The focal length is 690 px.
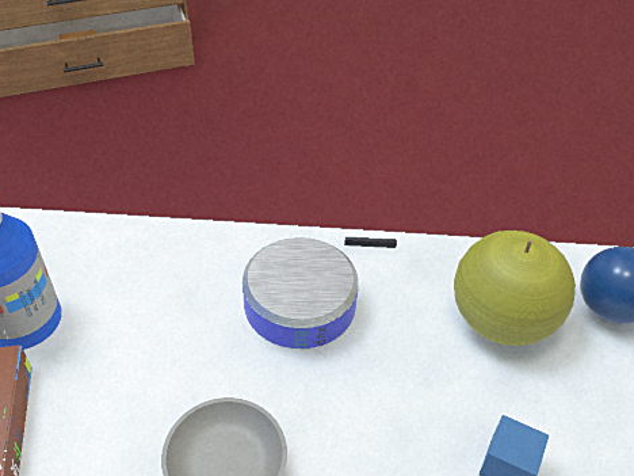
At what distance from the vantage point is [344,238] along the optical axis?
569 millimetres

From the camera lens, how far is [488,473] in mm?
435

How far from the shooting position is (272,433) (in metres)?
0.44

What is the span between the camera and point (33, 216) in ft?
1.92

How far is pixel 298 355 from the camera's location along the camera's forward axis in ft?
1.63

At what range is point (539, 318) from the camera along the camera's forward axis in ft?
1.51

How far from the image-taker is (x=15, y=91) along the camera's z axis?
73.99 inches

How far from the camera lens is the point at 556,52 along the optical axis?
83.72 inches
